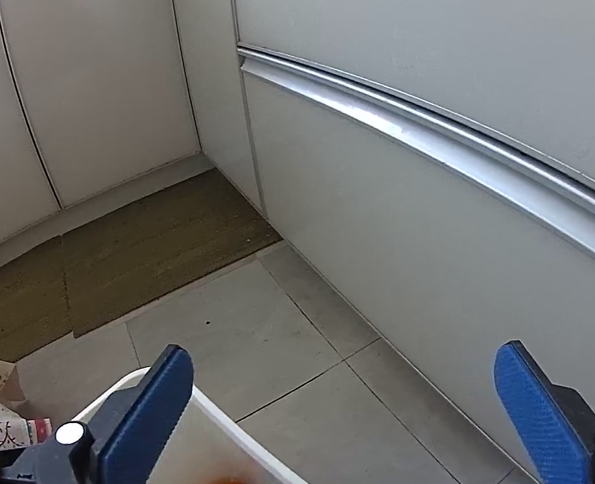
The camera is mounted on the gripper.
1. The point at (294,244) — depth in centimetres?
66
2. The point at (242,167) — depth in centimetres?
74
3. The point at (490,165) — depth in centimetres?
24
